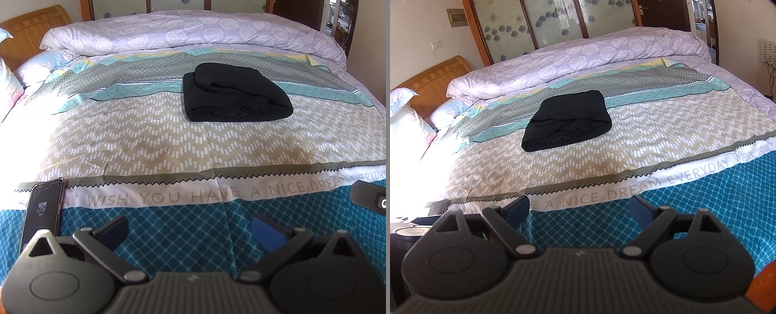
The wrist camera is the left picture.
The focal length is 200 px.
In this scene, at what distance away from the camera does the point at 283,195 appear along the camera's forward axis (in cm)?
24.5

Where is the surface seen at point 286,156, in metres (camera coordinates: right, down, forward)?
(0.155, -0.002, 0.299)

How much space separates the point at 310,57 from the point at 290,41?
7.79 inches

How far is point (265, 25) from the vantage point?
82.5 centimetres

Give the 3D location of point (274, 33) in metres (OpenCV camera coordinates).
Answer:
(0.421, -0.653, 0.820)

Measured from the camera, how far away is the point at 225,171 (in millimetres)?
274

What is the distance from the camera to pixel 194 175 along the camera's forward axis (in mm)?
272

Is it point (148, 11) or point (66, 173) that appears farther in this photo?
point (148, 11)

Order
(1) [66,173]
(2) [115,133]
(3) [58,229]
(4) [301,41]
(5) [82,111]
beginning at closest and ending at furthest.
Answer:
(3) [58,229] → (1) [66,173] → (2) [115,133] → (5) [82,111] → (4) [301,41]

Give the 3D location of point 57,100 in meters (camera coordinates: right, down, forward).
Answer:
(-0.407, -0.180, 0.472)

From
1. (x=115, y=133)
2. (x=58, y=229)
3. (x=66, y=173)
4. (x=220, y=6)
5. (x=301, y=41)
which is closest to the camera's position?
(x=58, y=229)

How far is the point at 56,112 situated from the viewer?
1.399ft

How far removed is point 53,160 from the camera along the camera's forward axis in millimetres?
299

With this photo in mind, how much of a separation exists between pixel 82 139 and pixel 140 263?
272 mm

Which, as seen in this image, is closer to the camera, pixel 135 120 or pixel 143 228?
pixel 143 228

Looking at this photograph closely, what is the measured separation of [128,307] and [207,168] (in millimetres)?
246

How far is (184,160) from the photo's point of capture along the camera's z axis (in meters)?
0.29

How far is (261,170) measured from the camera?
0.28 m

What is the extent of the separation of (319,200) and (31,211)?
426mm

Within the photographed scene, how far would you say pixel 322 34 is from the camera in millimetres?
796

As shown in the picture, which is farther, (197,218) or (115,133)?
(115,133)

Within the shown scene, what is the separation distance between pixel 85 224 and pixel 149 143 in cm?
17.1

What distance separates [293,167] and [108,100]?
43.0 centimetres
